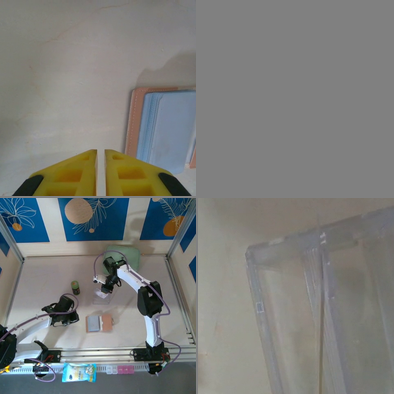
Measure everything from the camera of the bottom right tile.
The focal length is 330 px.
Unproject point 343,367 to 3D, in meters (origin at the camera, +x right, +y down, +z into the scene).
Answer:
(0.025, 0.038, 0.171)

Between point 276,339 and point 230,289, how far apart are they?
3.8 cm

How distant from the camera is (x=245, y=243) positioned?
183 mm

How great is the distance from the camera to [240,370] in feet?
0.613

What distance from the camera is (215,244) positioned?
7.37 inches

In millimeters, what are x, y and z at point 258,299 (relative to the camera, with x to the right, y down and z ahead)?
(-21, 2, 182)

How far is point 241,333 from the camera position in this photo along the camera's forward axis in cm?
18.6

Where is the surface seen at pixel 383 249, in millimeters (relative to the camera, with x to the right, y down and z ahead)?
(44, -24, 164)

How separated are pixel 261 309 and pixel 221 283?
2.8cm

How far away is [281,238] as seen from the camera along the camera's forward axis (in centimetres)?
17.7

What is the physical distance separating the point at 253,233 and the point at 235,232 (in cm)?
1.0

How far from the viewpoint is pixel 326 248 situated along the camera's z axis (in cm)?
17.0

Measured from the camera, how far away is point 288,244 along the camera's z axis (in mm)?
176

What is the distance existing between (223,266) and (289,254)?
0.127ft

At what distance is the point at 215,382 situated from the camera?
191mm

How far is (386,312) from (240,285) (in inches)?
3.19

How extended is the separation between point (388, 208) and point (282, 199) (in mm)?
56

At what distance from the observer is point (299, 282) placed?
0.576 feet
